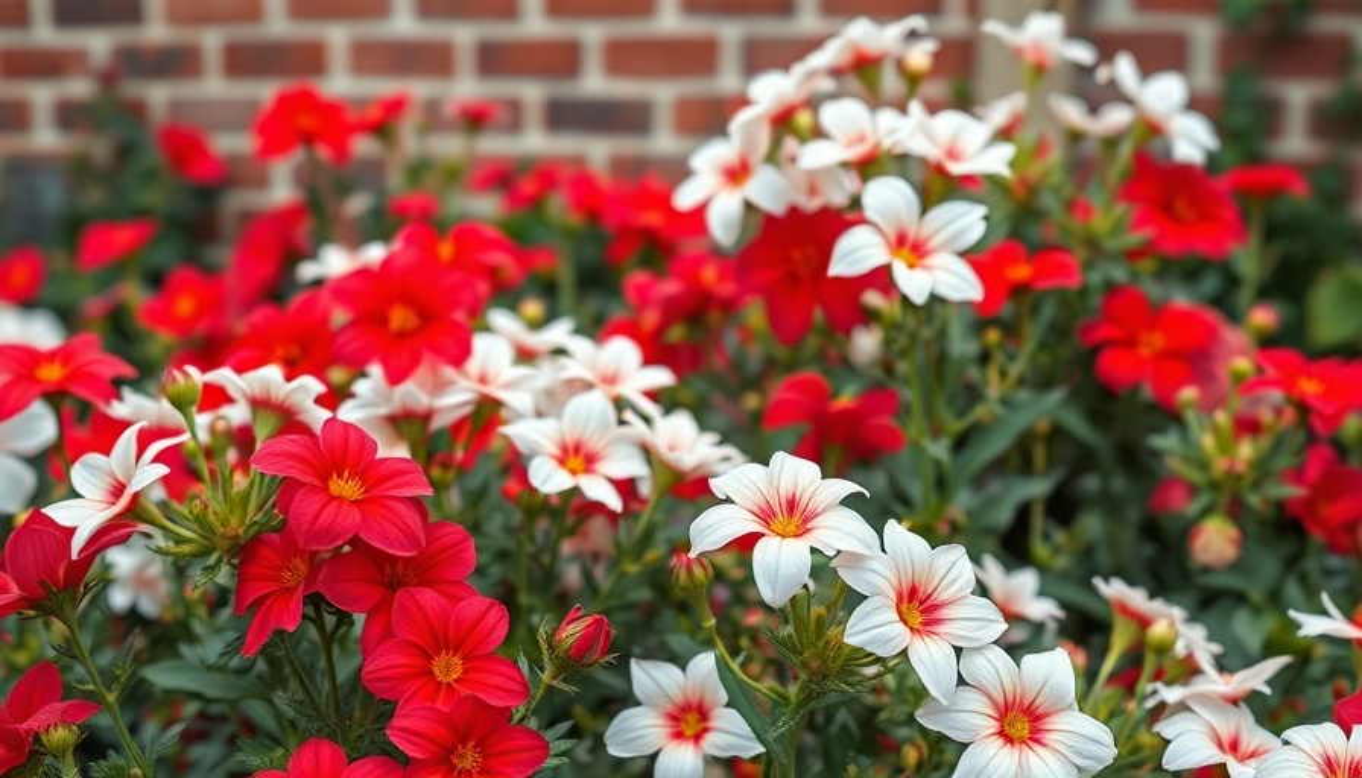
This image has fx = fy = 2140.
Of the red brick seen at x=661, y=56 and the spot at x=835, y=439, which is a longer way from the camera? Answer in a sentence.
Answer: Of the red brick seen at x=661, y=56 and the spot at x=835, y=439, the one sitting further away is the red brick seen at x=661, y=56.
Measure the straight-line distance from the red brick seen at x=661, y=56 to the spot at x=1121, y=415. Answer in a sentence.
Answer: The segment joining the red brick seen at x=661, y=56 and the spot at x=1121, y=415 has a length of 1.28 m.
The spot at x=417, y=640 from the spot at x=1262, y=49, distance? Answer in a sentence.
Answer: Going straight from the spot at x=417, y=640 to the spot at x=1262, y=49 covers 2.20 m.
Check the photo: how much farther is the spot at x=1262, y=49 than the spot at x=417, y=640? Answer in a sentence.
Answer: The depth gap between the spot at x=417, y=640 and the farther spot at x=1262, y=49 is 1.68 m.
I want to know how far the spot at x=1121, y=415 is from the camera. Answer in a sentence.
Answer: Along the camera's viewing axis, the spot at x=1121, y=415 is 2.76 m out.
